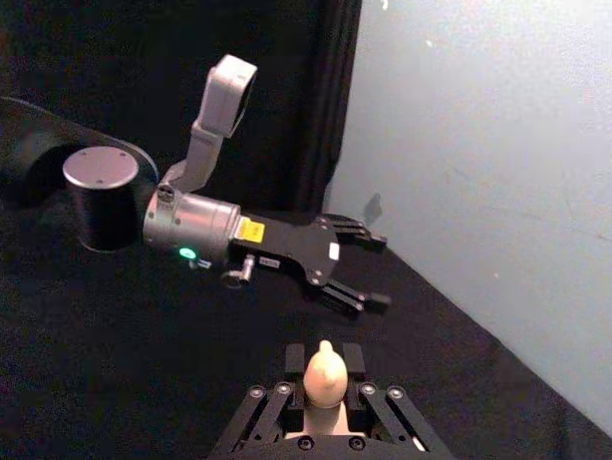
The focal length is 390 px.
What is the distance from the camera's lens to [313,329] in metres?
0.47

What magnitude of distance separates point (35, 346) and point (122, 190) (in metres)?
0.17

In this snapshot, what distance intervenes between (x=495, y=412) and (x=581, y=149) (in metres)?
0.30

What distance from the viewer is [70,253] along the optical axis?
521 mm

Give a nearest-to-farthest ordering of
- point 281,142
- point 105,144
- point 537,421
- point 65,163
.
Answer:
1. point 65,163
2. point 105,144
3. point 537,421
4. point 281,142

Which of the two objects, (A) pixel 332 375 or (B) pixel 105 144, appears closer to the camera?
(A) pixel 332 375

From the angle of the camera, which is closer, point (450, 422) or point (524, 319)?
point (450, 422)

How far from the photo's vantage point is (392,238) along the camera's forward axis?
0.76 m

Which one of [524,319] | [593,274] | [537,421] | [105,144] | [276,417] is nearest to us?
[276,417]

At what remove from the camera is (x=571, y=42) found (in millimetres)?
446

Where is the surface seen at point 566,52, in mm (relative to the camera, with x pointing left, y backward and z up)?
(-301, -450, 205)

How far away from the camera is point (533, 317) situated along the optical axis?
1.574 ft

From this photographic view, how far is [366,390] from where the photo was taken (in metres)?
0.14

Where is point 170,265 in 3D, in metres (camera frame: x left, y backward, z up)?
(0.187, -0.543, -0.050)

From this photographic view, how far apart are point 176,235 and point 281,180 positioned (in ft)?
2.26

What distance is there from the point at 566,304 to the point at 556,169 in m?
0.16

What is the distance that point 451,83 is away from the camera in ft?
2.04

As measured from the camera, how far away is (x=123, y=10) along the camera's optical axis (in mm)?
768

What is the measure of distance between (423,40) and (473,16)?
118 millimetres

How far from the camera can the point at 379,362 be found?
43.5cm

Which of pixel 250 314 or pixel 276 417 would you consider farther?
pixel 250 314

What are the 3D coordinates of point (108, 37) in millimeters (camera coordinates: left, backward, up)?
(395, -778, 385)

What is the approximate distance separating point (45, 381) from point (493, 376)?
450 mm
